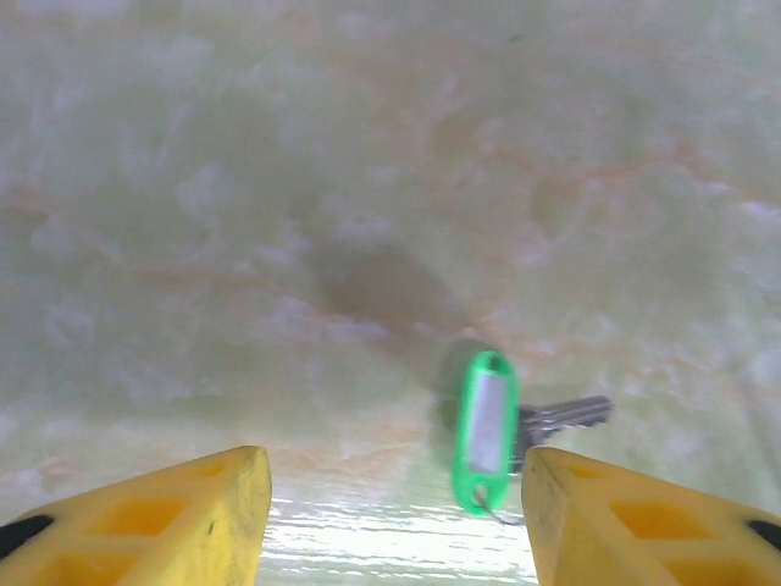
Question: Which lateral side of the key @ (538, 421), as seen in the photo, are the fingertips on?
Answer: left

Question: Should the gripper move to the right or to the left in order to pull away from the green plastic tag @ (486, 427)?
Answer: left

